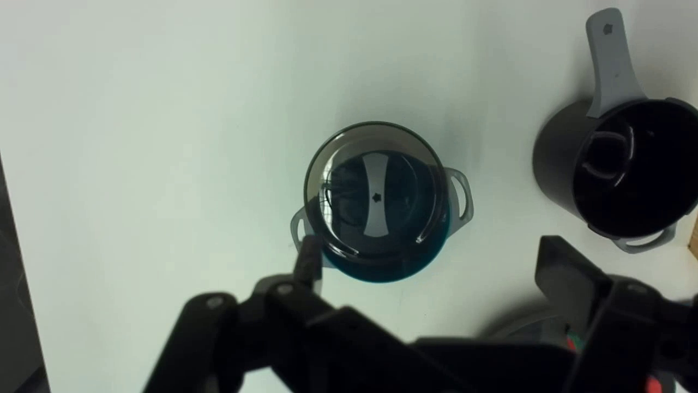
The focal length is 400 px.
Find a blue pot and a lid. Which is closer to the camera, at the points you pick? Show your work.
Blue pot: pixel (384, 274), depth ≈ 32.9 cm
Lid: pixel (376, 197), depth ≈ 29.7 cm
Compare the depths: 29.7 < 32.9
Closer: lid
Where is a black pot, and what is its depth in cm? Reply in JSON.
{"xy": [627, 169], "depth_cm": 39.3}
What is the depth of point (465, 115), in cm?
38.2
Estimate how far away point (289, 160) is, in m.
0.389
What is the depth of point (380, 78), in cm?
37.0
